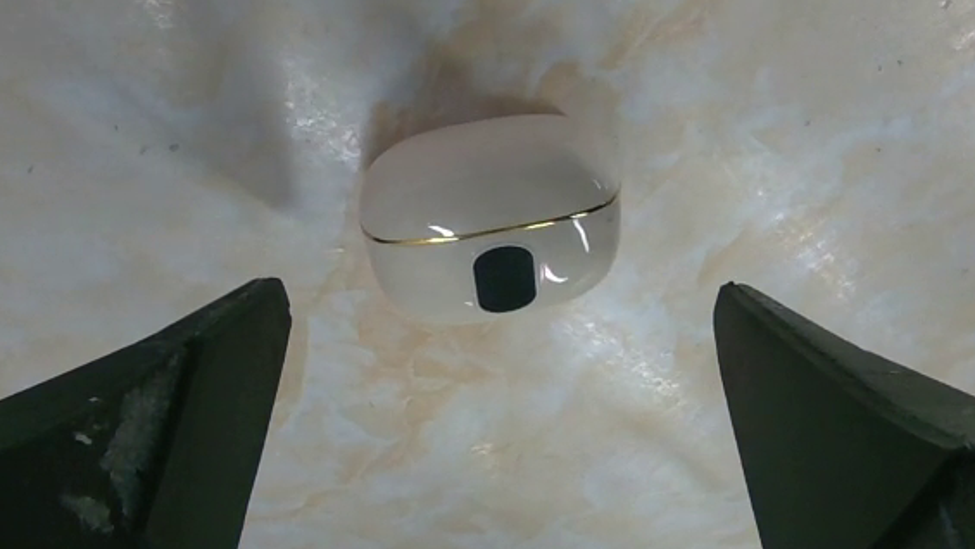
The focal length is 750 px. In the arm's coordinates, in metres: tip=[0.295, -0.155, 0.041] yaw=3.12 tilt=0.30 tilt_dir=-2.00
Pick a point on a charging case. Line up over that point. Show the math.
Charging case: pixel (490, 197)
Spot straight below the gripper: (495, 304)
Error right in the image ≈ 0.000 m
Error up in the image ≈ 0.023 m
Image right, in the arm's axes = (cos(yaw), sin(yaw)) = (cos(3.12), sin(3.12)) = (-1.000, 0.022)
Image up, in the arm's axes = (-sin(yaw), cos(yaw)) = (-0.022, -1.000)
Move = error right · image right + error up · image up = 0.000 · (-1.000, 0.022) + 0.023 · (-0.022, -1.000) = (-0.001, -0.023) m
Goal = tip + move = (0.295, -0.155) + (-0.001, -0.023) = (0.294, -0.178) m
Distance to move = √((-0.001)² + (-0.023)²) = 0.023 m
Already lined up (within 0.02 m)? 0.023 ≥ 0.02, so no
